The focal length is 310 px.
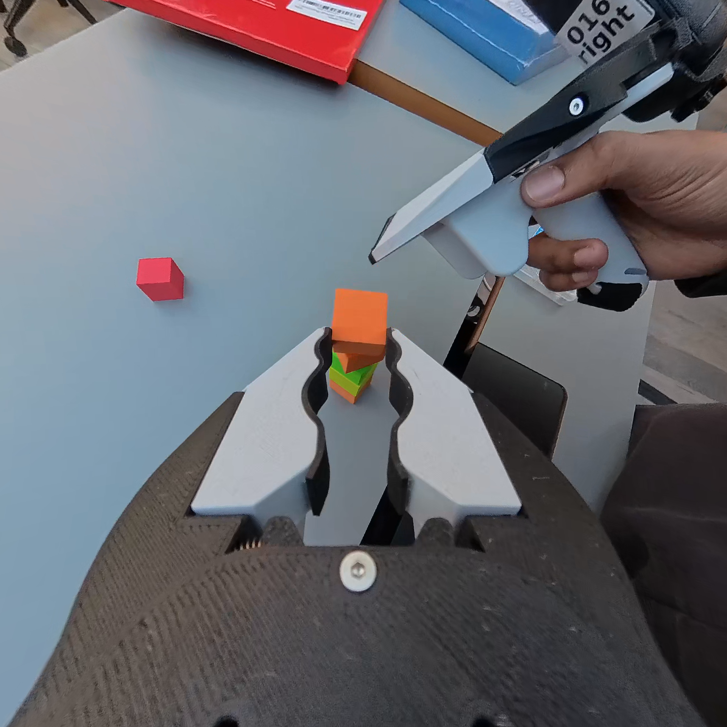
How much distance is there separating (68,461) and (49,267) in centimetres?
17.5

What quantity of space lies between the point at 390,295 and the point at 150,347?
0.215 meters

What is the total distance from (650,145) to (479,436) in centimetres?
15.8

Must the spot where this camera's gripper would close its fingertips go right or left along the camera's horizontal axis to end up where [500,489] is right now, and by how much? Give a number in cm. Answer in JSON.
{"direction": "right", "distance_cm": 3.0}

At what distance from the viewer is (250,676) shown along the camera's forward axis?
0.131 ft

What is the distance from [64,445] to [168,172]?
0.916ft

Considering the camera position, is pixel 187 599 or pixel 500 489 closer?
pixel 187 599

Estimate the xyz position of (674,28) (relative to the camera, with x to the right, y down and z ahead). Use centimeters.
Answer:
(12.6, -13.6, 12.4)

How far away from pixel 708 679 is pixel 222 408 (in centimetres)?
27.2

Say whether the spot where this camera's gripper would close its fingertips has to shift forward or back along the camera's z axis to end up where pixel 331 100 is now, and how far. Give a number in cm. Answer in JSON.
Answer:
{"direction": "forward", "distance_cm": 24.0}

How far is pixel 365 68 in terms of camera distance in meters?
0.400

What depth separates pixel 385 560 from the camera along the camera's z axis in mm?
52

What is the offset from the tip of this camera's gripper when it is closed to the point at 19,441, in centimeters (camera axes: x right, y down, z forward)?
(-24.6, 7.0, 6.5)

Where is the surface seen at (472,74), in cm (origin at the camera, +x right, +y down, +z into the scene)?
(15.1, -40.0, 42.2)

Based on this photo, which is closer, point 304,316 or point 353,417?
point 353,417

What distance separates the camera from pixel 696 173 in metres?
0.133

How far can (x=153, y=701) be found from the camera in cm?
3.8

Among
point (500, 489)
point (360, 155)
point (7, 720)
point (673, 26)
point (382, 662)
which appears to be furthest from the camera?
point (360, 155)

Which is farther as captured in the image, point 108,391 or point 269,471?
point 108,391

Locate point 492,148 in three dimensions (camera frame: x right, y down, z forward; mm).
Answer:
(56, -93, 133)

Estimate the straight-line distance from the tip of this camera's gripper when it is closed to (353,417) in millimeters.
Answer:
117

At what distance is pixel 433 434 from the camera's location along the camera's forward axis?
0.081 meters

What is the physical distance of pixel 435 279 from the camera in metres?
0.313

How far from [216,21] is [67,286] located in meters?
0.351

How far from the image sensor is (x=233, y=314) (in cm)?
27.3

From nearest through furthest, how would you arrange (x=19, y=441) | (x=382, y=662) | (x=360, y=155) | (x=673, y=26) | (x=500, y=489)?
(x=382, y=662) < (x=500, y=489) < (x=673, y=26) < (x=19, y=441) < (x=360, y=155)

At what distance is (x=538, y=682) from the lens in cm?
4.0
